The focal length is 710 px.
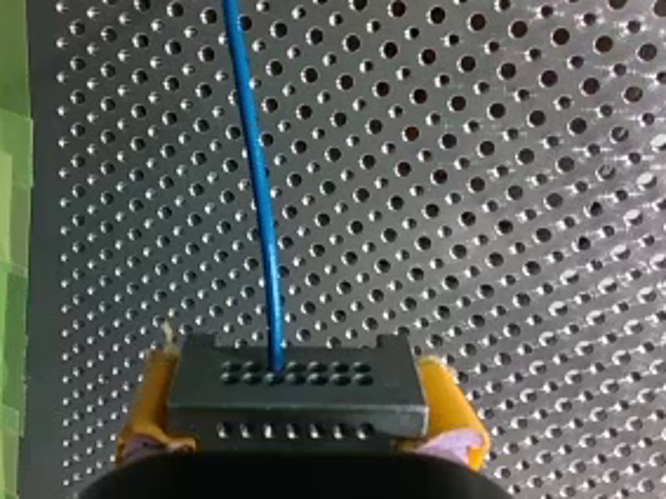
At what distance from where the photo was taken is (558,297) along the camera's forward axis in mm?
404

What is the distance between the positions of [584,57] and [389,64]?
94mm

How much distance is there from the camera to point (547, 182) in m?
0.38

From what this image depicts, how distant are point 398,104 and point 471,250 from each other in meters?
0.09

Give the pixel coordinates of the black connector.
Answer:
(297, 394)

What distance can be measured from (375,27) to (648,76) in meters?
0.13

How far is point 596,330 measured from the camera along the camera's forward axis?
406mm

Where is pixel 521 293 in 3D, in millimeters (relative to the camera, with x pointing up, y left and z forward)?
(-25, -106, 408)

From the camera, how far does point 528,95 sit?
370mm

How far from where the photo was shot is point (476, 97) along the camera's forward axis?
0.37m

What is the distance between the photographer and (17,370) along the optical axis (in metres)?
0.52

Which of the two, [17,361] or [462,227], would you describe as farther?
[17,361]

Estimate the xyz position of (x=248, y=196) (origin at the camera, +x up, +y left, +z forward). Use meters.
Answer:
(0.032, 0.051, 0.423)

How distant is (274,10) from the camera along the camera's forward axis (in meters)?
0.38

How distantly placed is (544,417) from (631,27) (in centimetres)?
22.4

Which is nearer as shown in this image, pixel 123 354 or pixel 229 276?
pixel 229 276

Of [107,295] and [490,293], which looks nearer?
[490,293]

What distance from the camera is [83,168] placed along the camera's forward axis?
44.2 centimetres
